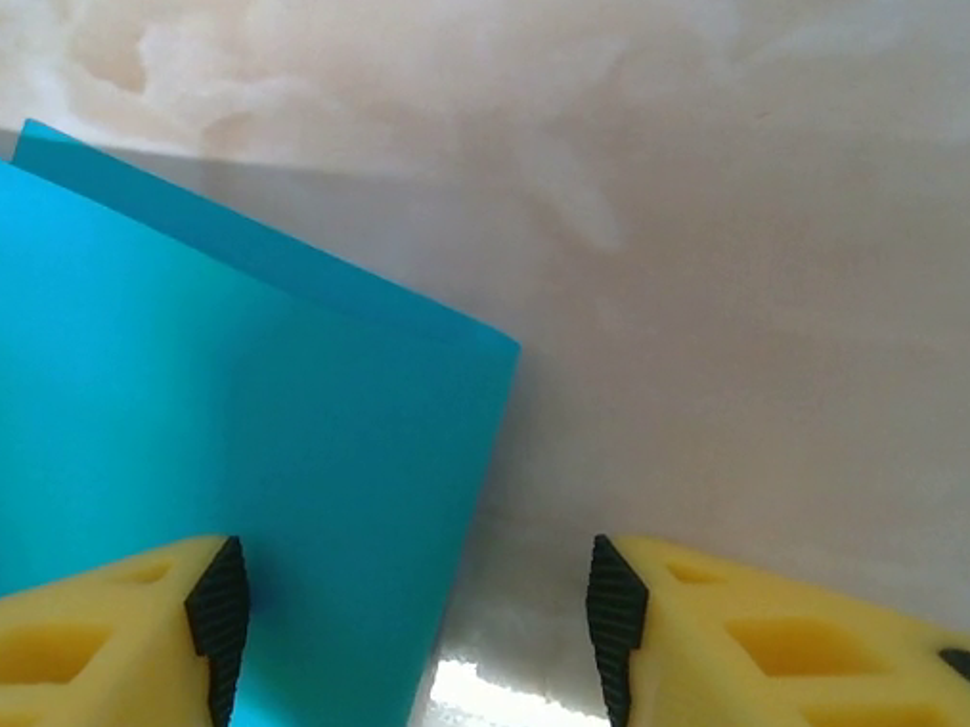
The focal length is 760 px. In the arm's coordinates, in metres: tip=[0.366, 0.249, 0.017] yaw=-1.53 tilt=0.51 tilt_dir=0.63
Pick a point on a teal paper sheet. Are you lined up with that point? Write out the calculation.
Teal paper sheet: at (123, 370)
Spot straight below the gripper: (436, 550)
Error right in the picture ≈ -0.047 m
Error up in the picture ≈ 0.022 m
Picture right, in the arm's axes = (cos(yaw), sin(yaw)) = (cos(-1.53), sin(-1.53)) = (0.041, -0.999)
Picture up, in the arm's axes = (-sin(yaw), cos(yaw)) = (0.999, 0.041)
Move = error right · picture right + error up · picture up = -0.047 · (0.041, -0.999) + 0.022 · (0.999, 0.041) = (0.020, 0.048) m
Goal = tip + move = (0.366, 0.249) + (0.020, 0.048) = (0.386, 0.297) m
Distance to move = √(0.020² + 0.048²) = 0.052 m
Lined up (within 0.02 m)? 0.052 ≥ 0.02, so no
